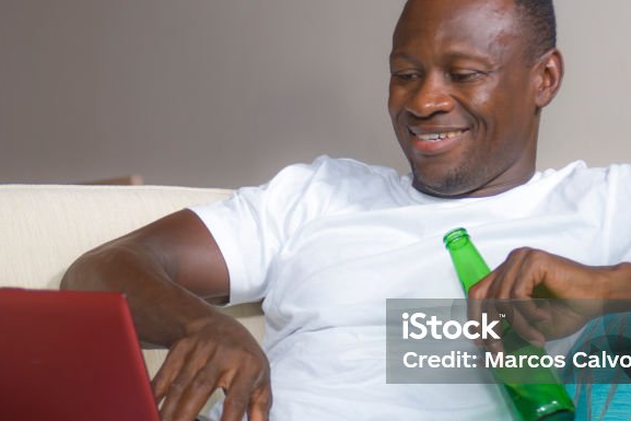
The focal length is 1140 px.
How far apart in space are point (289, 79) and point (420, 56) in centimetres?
135

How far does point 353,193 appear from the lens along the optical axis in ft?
4.71

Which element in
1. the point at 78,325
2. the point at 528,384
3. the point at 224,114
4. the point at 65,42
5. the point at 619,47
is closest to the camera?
the point at 78,325

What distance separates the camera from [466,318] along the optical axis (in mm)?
1237

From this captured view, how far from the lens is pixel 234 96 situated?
115 inches

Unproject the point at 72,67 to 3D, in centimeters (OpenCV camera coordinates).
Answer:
(-81, -48, 376)

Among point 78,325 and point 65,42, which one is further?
point 65,42

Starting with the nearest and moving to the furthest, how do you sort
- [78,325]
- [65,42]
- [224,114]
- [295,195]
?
[78,325]
[295,195]
[224,114]
[65,42]

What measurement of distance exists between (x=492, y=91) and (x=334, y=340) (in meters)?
0.36

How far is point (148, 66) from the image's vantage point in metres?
3.32

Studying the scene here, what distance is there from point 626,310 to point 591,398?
5.0 inches

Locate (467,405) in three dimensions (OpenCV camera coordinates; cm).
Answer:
(16, 21, 122)

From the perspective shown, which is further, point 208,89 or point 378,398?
point 208,89

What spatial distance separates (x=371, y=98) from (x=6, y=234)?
118 centimetres

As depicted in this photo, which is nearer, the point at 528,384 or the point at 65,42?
the point at 528,384

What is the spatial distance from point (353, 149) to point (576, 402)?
1.33 metres

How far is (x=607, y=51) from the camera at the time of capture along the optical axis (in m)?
1.97

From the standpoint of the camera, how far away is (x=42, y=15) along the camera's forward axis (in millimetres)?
3967

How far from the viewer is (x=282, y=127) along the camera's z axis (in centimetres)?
274

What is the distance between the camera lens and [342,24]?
2553 mm

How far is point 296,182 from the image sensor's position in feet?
4.77

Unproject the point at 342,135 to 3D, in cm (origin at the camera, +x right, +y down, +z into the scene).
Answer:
(6, -17, 254)

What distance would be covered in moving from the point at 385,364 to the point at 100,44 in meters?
2.56
